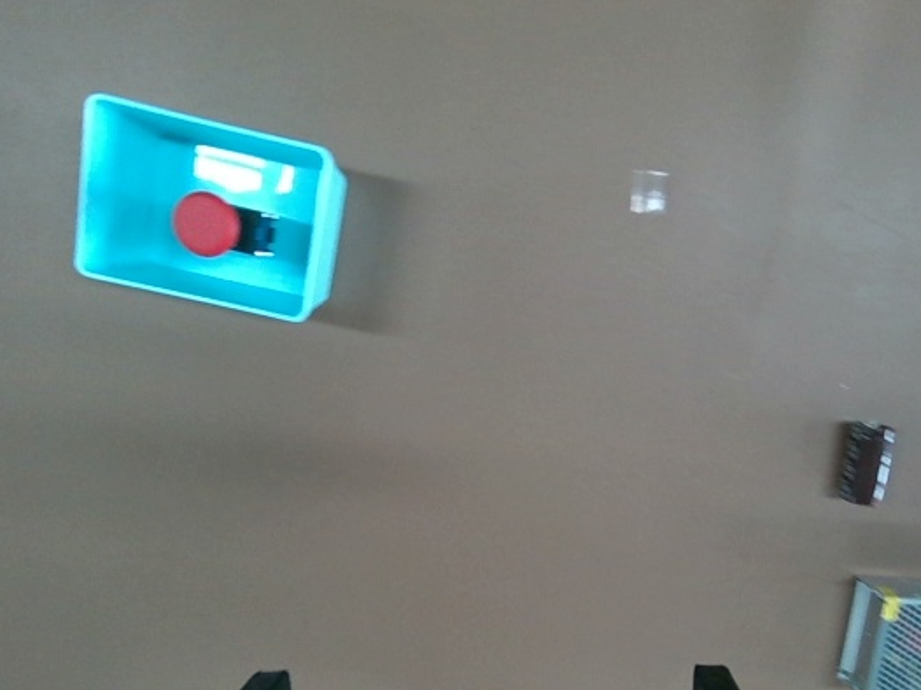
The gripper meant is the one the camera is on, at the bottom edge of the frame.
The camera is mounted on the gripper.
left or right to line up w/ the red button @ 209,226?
Left
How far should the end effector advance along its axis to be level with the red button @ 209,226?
Roughly 261mm
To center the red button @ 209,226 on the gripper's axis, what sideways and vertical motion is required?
Left 191mm / up 162mm
